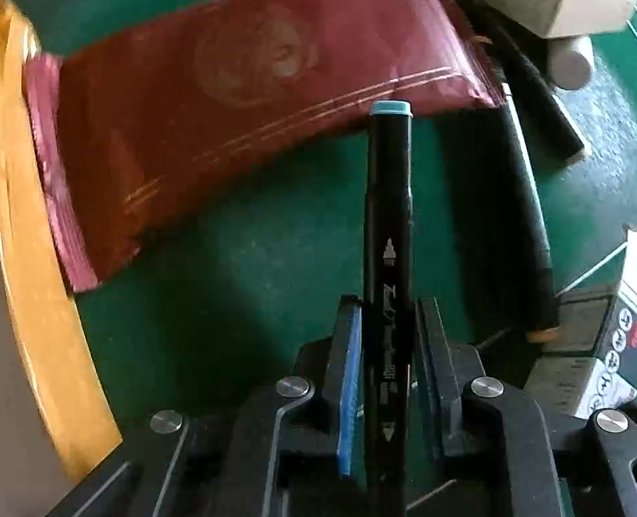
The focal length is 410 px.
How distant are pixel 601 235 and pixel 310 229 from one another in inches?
6.06

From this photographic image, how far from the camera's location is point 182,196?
0.397 feet

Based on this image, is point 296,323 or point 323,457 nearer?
point 323,457

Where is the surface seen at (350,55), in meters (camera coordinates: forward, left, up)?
(0.122, -0.009, 0.066)

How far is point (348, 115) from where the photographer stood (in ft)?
0.398

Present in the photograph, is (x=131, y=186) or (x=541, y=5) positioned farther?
(x=541, y=5)

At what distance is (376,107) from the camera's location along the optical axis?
115mm

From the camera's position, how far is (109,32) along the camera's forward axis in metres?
0.145

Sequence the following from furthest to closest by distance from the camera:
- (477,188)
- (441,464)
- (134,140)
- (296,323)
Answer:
(477,188)
(296,323)
(134,140)
(441,464)

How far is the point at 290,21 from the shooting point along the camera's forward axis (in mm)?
121

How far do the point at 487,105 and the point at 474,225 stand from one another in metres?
0.051

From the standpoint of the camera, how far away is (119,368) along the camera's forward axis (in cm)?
12.6

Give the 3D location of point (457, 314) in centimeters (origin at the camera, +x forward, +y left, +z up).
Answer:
(15.5, -5.4, -2.3)

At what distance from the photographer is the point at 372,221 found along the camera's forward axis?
11.6cm

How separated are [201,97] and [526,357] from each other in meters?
0.161

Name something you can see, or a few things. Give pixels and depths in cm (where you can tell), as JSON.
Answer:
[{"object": "yellow-rimmed box", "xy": [23, 205]}, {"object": "black marker", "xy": [388, 244], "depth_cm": 11.4}]

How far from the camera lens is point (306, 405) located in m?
0.082

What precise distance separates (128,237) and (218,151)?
0.132 ft
